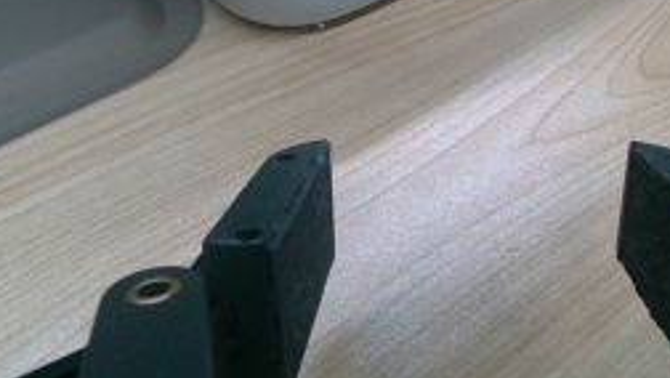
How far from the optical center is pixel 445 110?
0.152 metres

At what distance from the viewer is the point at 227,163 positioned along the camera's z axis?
5.70 inches

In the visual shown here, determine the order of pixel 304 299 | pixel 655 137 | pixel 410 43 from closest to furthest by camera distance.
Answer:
pixel 304 299, pixel 655 137, pixel 410 43

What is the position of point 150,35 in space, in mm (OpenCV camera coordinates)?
(-51, -43, 169)

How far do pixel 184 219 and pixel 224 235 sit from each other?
0.069 m

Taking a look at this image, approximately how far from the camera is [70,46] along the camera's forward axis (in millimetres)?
167

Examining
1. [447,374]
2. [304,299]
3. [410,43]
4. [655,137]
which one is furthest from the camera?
[410,43]

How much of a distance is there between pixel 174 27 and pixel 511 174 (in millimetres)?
104

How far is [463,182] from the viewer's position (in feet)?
0.455

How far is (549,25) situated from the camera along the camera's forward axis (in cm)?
17.0

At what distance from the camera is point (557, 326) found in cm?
11.7

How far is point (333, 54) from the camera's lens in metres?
0.165

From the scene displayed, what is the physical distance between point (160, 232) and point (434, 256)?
2.38 inches

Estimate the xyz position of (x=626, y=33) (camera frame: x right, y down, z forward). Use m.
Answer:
(0.091, -0.049, 0.168)

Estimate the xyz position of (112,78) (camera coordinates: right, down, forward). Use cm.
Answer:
(-5.8, -2.9, 16.0)

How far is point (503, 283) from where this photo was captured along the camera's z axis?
0.405 feet

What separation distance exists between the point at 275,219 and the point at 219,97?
0.091m

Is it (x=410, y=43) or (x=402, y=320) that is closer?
(x=402, y=320)

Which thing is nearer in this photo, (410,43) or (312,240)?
(312,240)

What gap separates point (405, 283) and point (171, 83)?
0.274 ft

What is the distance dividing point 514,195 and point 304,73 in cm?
6.7

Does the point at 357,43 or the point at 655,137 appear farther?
the point at 357,43

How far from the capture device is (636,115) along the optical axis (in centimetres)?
14.8
